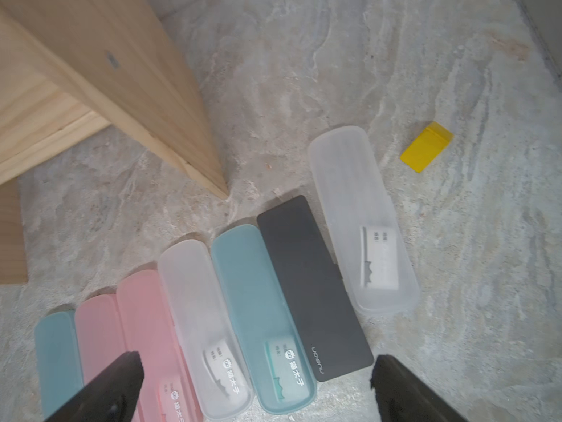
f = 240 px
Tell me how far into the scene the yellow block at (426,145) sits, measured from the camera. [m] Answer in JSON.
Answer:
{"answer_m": 0.311}
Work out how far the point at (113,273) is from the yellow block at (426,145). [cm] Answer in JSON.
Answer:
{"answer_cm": 46.7}
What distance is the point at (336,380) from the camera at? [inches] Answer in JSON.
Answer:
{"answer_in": 11.7}
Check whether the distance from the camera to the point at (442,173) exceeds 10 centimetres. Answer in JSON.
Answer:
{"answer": true}
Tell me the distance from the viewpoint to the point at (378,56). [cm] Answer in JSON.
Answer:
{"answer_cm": 36.0}
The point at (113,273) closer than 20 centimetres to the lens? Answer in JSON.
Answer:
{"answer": false}
